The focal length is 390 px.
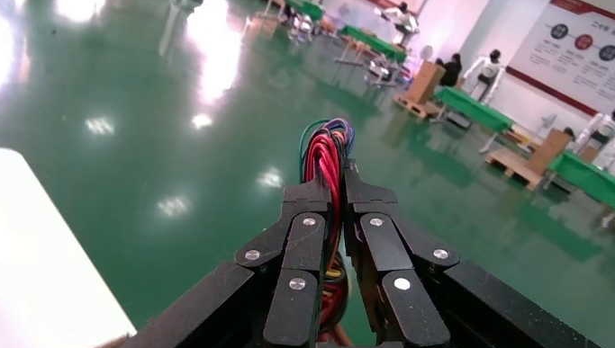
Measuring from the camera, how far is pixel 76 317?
2.547 ft

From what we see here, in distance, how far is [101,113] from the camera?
2.866 m

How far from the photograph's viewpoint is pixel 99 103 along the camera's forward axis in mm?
2967

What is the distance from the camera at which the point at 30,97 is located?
8.806 ft

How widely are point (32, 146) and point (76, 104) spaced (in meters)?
0.651

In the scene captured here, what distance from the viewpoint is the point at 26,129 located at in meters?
2.399

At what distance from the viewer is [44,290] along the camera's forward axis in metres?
0.796

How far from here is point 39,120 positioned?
8.243 ft

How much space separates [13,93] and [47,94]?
197mm

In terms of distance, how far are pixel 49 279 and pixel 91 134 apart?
2.071 meters

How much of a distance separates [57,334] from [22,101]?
249.4cm

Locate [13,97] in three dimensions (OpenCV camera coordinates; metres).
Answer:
(-1.972, -0.515, 2.609)

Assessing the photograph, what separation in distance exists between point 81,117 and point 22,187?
6.526 feet

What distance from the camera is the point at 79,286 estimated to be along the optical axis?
83.4 cm

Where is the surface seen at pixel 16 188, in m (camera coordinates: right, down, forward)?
(-0.730, 0.036, 0.979)

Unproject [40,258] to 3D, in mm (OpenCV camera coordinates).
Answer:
(-580, 184, 848)

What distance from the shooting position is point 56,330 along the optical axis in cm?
74.3

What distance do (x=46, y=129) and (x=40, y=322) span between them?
2.161 m
